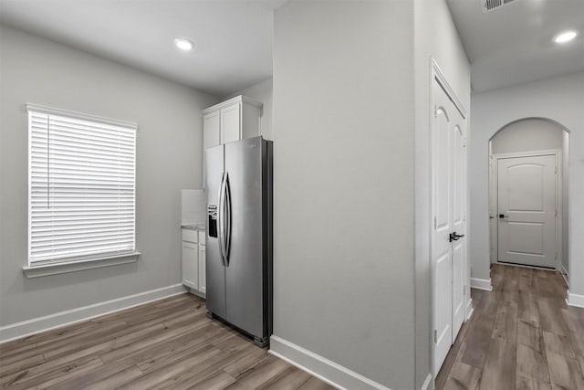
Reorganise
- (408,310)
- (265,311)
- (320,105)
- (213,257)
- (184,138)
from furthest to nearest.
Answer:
(184,138) > (213,257) > (265,311) > (320,105) > (408,310)

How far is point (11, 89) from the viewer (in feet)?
8.44

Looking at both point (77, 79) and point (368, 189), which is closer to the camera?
point (368, 189)

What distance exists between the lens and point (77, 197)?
2957mm

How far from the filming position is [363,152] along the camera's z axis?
69.5 inches

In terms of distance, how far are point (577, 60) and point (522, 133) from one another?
2409 mm

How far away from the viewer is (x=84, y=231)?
3.02 meters

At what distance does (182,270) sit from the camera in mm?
3820

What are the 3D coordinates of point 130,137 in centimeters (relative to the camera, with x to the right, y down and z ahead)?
(-196, -70, 337)

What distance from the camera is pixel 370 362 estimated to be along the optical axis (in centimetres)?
173

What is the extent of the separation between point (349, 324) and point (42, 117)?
11.1 feet

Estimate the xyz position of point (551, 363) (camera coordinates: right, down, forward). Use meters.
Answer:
(1.99, 1.30, 2.14)

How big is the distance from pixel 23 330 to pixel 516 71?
237 inches

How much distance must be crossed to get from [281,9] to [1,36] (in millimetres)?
2538

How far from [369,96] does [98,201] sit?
307 cm

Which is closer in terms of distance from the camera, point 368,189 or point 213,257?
point 368,189

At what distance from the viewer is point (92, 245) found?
10.1 feet

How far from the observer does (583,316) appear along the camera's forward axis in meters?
3.00

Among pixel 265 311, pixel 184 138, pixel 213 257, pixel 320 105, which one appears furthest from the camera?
pixel 184 138

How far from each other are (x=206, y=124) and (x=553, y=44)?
4.12 m

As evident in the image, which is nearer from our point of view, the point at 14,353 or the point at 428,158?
the point at 428,158

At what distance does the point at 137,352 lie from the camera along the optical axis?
235 cm

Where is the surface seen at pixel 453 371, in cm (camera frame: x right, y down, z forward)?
(119, 130, 206)
